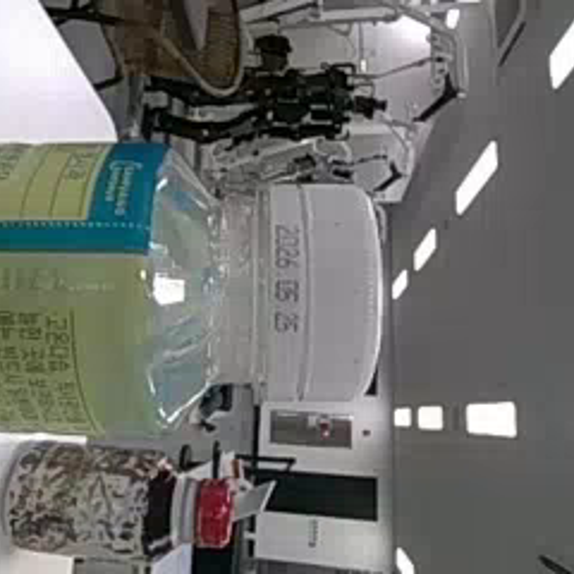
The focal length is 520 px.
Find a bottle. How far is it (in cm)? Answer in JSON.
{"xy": [99, 501], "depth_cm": 29.2}
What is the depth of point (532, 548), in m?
3.869
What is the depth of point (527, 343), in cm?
409.7
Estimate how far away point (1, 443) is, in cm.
31.0
